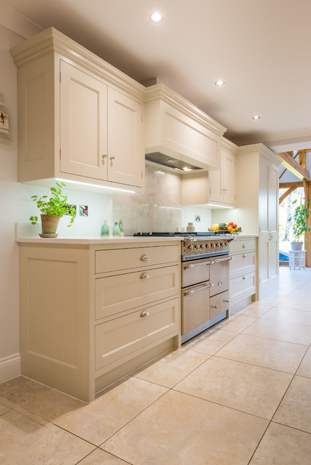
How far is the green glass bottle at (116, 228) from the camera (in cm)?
289.8
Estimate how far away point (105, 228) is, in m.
2.736
